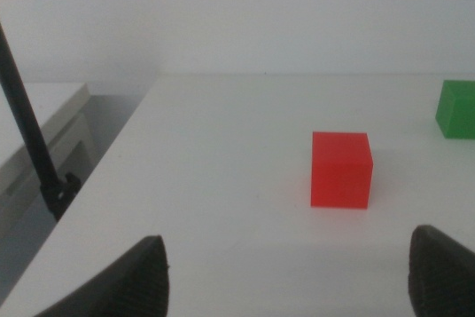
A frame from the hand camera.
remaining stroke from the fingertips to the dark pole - 32.8 cm.
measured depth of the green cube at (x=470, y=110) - 45.0 cm.
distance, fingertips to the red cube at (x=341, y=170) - 23.2 cm.
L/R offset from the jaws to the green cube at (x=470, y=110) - 21.0 cm to the right.
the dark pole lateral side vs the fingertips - Left.
